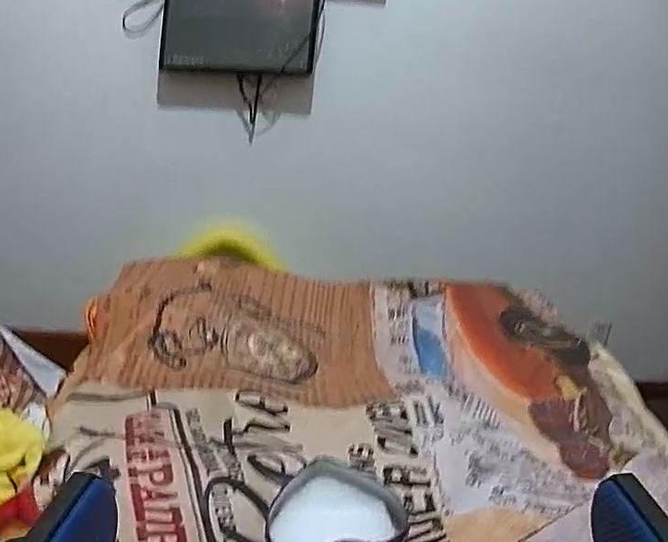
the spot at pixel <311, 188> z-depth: 1.55 m
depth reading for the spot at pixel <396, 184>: 1.57 m
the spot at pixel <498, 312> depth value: 0.90 m
